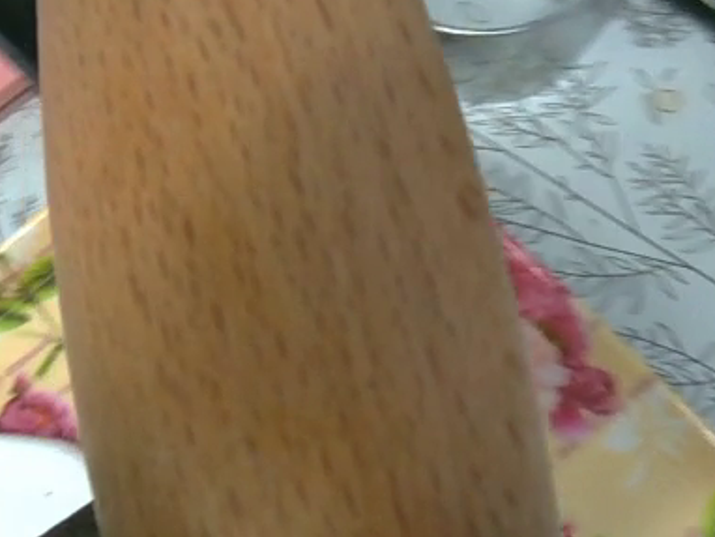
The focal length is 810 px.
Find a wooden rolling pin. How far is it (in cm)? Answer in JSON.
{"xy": [309, 408], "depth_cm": 6.4}
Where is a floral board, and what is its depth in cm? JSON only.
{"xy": [667, 498], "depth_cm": 20.4}
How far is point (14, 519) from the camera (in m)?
0.229
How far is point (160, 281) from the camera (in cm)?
6.8
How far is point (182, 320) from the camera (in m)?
0.067
